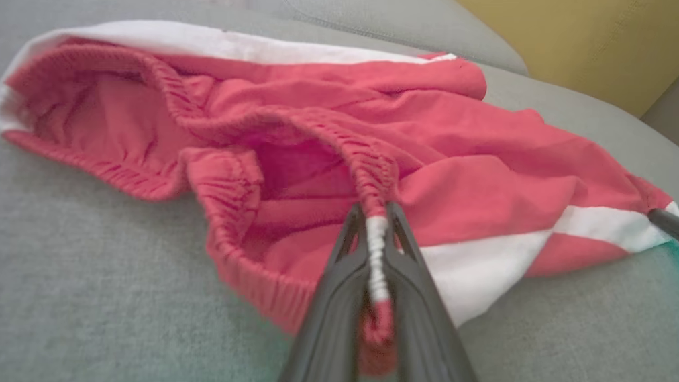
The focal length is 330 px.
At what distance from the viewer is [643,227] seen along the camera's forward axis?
20.5cm

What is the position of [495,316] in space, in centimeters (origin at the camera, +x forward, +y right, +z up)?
(14.0, 7.0, -5.6)

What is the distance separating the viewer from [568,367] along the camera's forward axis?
134 mm

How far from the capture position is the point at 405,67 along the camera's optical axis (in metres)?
0.228

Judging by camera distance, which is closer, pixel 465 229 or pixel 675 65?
pixel 465 229

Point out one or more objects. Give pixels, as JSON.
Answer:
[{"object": "shorts", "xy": [321, 131]}]

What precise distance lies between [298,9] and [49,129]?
1.572 feet

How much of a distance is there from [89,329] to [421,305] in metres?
0.102

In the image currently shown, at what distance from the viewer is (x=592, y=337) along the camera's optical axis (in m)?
0.147

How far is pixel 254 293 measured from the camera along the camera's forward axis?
0.325ft

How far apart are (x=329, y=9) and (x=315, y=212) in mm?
505

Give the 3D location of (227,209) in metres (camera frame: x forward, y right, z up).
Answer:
(0.113, -0.036, -0.006)

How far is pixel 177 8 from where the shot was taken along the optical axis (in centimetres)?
28.6

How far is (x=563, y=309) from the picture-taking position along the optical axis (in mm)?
152

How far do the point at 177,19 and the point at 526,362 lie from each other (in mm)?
321

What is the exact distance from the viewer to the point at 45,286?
0.110 m

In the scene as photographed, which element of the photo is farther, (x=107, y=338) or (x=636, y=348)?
(x=636, y=348)

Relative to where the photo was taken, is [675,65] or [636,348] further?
[675,65]
